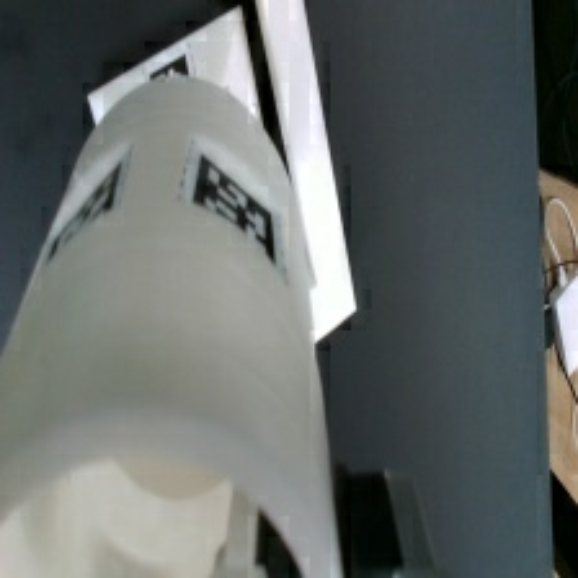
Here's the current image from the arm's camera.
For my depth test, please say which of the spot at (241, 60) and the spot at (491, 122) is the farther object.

The spot at (491, 122)

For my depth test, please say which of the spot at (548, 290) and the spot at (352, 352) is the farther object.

The spot at (548, 290)

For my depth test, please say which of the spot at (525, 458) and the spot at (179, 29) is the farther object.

The spot at (525, 458)

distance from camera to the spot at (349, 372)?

Roughly 11.3 in

